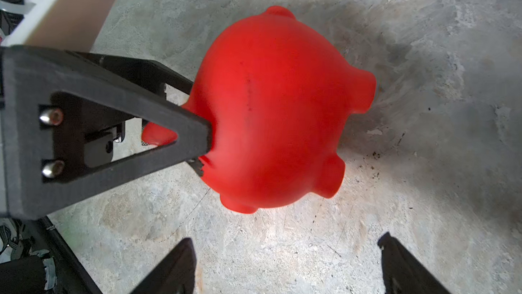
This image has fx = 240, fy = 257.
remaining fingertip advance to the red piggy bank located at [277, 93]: 2.0 in
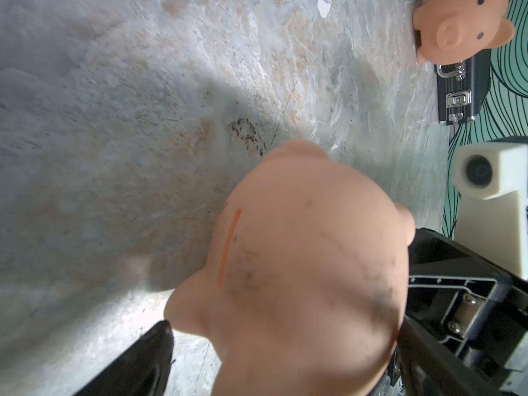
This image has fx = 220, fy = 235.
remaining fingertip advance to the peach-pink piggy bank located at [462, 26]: 11.8 in
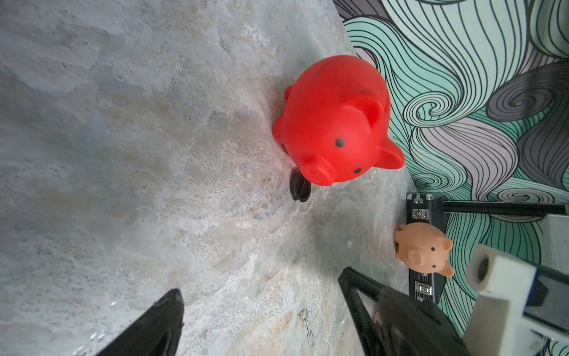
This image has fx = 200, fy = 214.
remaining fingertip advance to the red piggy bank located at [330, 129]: 3.9 in
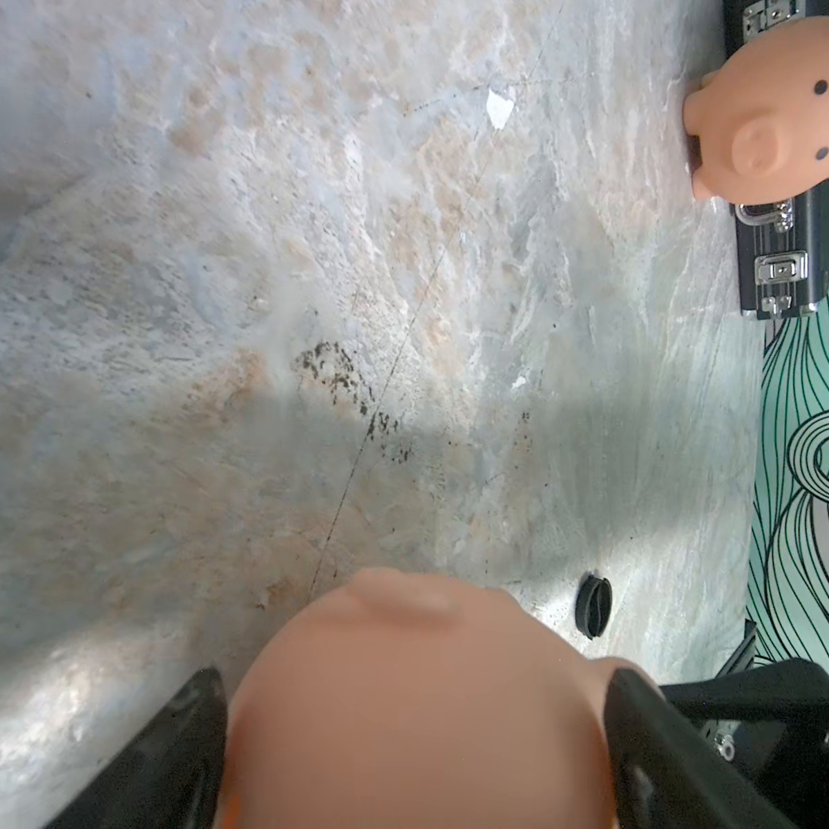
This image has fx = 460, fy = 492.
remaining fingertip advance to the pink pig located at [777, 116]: 11.5 in
